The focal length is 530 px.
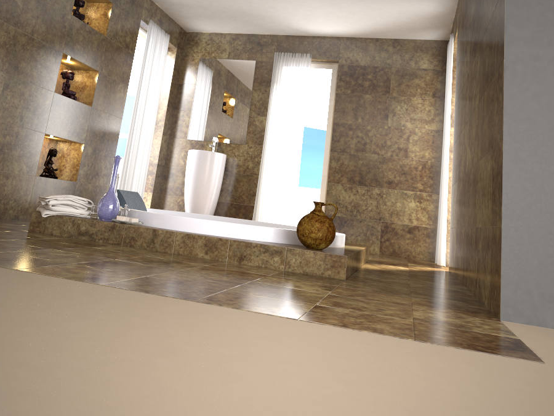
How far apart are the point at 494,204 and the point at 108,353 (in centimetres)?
188

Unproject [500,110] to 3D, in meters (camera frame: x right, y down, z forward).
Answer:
(0.99, -0.42, 2.33)

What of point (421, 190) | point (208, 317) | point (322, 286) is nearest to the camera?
point (208, 317)

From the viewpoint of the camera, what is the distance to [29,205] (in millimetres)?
4419

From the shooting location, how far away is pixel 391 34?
602cm

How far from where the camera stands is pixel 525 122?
224cm

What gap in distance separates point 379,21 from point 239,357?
16.9 feet

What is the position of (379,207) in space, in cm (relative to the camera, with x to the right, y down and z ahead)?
(114, -2, 613)

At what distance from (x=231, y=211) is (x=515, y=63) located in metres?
4.60

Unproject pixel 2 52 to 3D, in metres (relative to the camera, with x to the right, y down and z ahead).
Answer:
(-2.04, -1.13, 3.77)

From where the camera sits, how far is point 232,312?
1681 millimetres

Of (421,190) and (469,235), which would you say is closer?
(469,235)

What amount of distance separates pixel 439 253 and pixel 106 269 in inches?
142

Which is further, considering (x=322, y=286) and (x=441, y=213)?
(x=441, y=213)

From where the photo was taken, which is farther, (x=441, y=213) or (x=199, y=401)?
(x=441, y=213)

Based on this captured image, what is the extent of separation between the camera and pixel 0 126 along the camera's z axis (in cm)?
392

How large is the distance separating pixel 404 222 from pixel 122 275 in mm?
4417

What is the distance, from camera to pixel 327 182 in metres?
6.40

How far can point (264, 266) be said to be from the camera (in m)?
3.11

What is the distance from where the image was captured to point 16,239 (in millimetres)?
2902

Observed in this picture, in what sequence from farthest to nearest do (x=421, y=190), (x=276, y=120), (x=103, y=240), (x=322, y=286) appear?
1. (x=276, y=120)
2. (x=421, y=190)
3. (x=103, y=240)
4. (x=322, y=286)

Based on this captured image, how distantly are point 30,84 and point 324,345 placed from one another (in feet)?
12.0

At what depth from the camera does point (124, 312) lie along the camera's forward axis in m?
1.48
